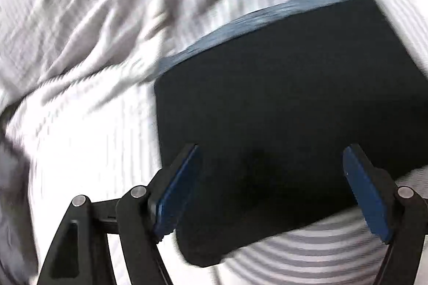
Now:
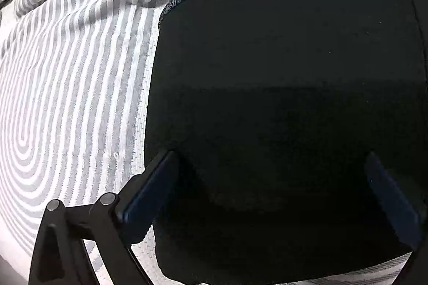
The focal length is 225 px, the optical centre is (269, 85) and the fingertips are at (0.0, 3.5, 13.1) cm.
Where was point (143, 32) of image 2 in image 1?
[145, 101]
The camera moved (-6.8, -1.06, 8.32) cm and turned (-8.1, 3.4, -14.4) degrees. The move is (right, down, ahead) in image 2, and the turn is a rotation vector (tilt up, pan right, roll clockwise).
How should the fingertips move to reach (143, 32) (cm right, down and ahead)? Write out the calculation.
Same point in image 1: (145, 101)
Lens distortion: too large to triangulate
Estimated depth ~ 17.1 cm
Right of the camera ~ -11.0 cm
Down from the camera ~ -4.6 cm
From the fingertips = (right, down, depth) - fingertips = (-11.0, -4.6, 17.1) - (0.0, 3.5, 13.1) = (-11.0, -8.1, 4.0) cm
Would closing now pinch that exact spot? no
